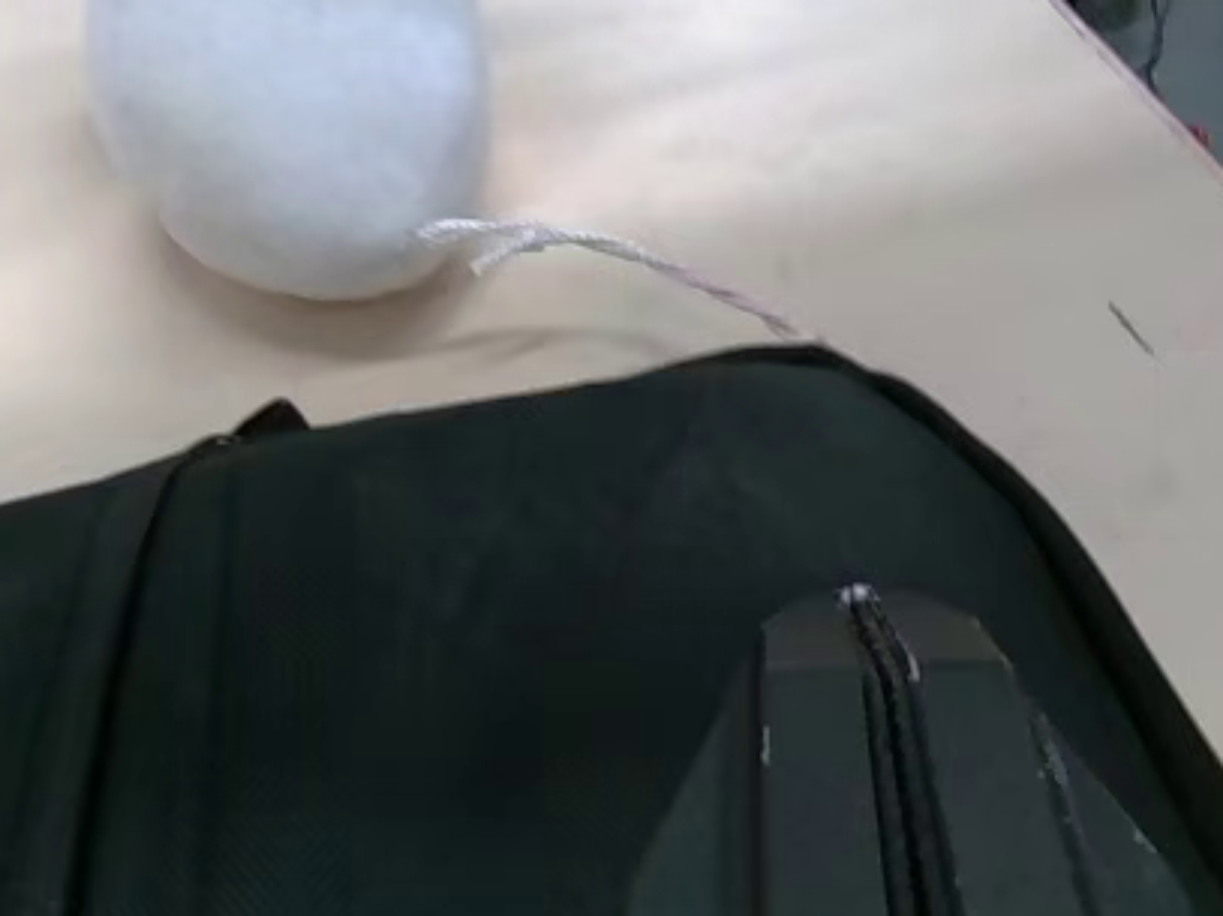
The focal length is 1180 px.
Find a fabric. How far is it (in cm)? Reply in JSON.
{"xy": [286, 37], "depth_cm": 18.2}
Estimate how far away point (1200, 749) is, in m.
0.118
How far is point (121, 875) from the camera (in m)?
0.105
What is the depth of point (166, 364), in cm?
18.9
